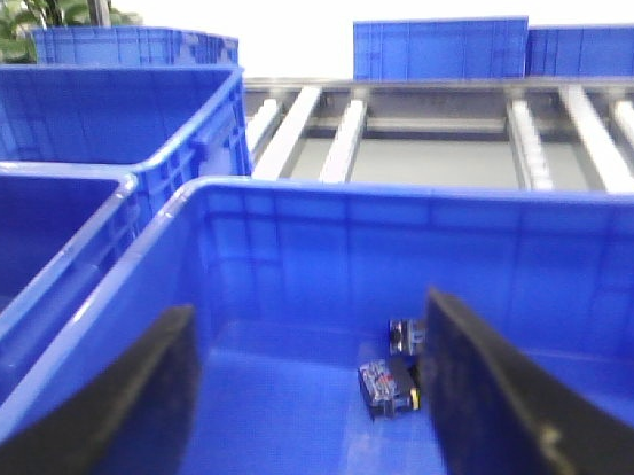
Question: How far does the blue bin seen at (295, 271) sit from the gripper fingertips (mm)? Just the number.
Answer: 393

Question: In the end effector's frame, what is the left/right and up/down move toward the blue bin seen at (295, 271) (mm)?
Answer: left 5 / down 178

